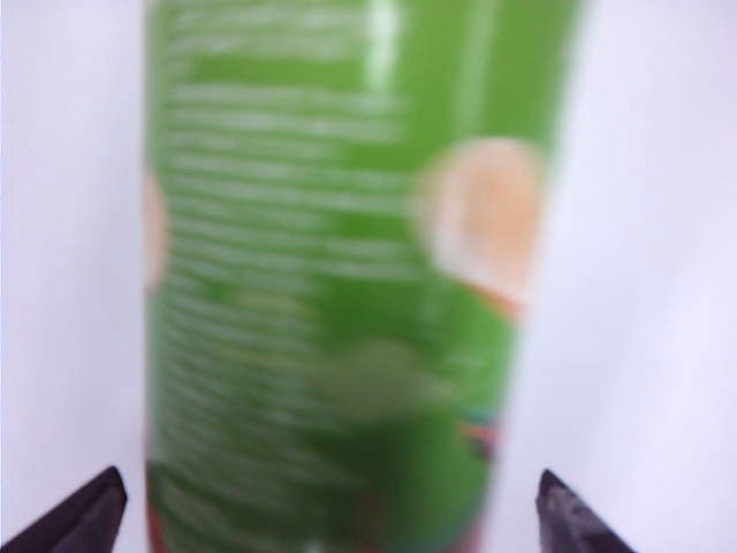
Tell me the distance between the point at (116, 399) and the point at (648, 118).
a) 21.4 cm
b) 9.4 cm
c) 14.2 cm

c

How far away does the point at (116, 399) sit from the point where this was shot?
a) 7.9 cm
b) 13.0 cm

b

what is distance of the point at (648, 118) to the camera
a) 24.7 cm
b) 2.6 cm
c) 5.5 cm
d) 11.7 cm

d

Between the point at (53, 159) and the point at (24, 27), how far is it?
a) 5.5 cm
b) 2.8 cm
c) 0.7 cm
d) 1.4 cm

b

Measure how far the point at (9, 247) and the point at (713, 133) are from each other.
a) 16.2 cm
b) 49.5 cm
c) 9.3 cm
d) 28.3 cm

a

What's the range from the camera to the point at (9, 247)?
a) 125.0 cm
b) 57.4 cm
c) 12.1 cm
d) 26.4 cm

c

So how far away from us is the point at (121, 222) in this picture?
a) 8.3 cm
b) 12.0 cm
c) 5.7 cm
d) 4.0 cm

b

